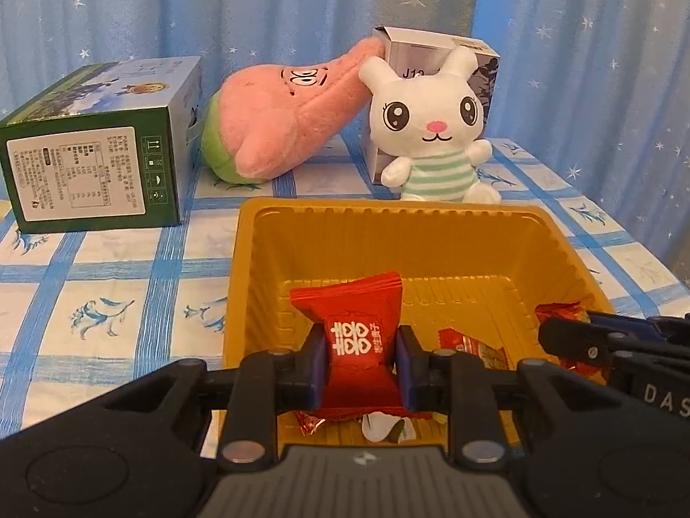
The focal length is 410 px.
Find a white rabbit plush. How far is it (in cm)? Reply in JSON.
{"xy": [428, 121], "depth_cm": 39.7}
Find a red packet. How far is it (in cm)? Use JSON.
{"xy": [361, 312], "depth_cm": 15.5}
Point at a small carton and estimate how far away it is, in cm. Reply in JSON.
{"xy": [101, 150], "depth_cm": 33.1}
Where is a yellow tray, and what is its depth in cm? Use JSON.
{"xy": [477, 267], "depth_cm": 37.8}
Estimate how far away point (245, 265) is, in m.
0.265
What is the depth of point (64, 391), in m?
0.224
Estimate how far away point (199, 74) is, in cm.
51.4
